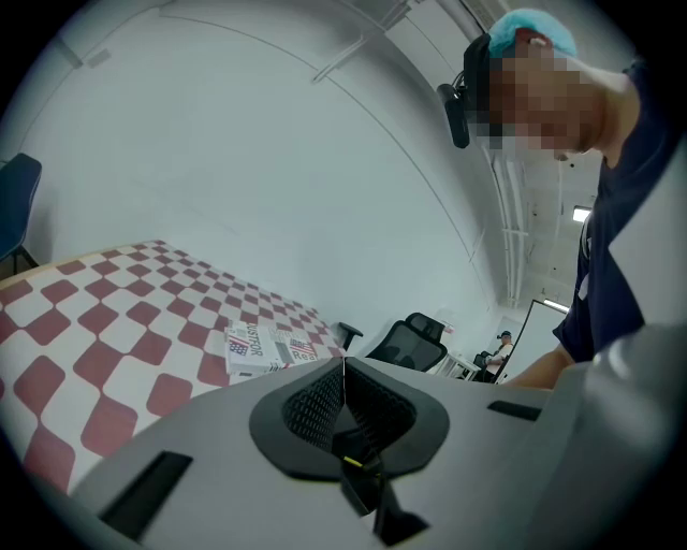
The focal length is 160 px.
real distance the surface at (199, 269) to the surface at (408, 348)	144.0 centimetres.
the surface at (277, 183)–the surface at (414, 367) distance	148.4 centimetres.
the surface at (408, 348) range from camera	117.3 centimetres.
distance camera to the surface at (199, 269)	58.7 centimetres.
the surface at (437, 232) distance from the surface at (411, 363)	121.5 centimetres.
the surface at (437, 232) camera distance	143.5 centimetres.
